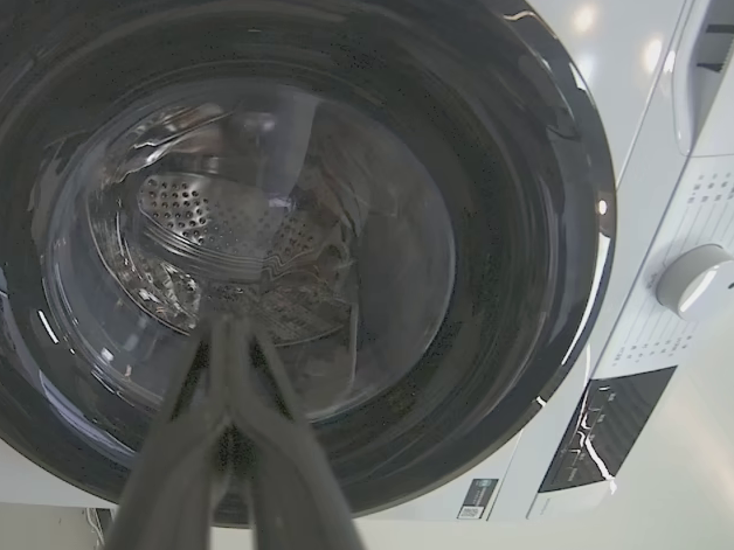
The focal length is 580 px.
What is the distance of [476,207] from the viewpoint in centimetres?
37.2

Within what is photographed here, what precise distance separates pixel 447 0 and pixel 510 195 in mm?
120

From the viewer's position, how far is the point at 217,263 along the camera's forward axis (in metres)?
0.435

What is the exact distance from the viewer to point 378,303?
45.7cm

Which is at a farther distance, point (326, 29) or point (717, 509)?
point (717, 509)

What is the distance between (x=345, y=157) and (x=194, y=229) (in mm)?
129

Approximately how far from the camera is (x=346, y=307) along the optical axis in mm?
470

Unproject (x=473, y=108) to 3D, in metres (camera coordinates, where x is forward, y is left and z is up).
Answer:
(0.328, -0.057, 0.092)

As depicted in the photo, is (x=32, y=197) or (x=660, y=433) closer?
(x=32, y=197)

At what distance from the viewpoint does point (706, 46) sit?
1.149ft

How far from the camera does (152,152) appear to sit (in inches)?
14.13

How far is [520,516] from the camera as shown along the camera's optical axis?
610mm

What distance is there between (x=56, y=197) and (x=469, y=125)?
0.864 ft

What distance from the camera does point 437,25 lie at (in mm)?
300

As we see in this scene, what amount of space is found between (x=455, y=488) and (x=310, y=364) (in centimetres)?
19.4

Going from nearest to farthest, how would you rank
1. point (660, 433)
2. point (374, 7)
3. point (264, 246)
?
1. point (374, 7)
2. point (264, 246)
3. point (660, 433)

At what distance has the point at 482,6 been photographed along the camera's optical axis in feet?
0.980

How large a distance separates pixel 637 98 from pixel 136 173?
0.313 meters

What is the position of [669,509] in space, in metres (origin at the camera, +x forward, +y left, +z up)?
(0.688, -0.312, -0.248)

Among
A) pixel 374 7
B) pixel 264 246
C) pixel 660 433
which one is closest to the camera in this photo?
pixel 374 7

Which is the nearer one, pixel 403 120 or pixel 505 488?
pixel 403 120

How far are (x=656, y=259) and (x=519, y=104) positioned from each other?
0.581ft

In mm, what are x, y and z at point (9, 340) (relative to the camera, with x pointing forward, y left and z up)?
(372, 258, -50)
